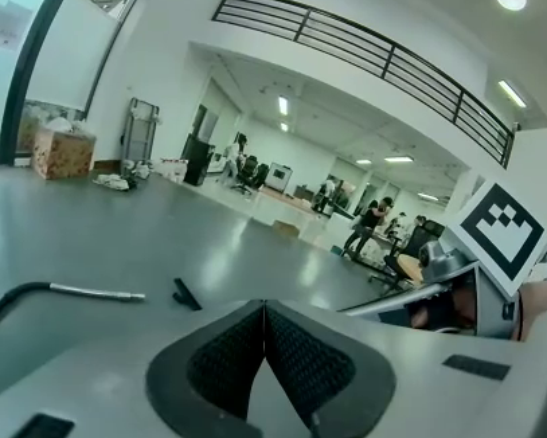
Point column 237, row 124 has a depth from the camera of 6.05 m.
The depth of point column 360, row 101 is 2.51 m.
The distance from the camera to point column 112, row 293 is 0.85 m.
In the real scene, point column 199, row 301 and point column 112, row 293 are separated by 0.50 m, point to point.
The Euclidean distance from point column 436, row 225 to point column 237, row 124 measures 5.91 m.
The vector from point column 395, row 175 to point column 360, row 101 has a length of 4.35 m.
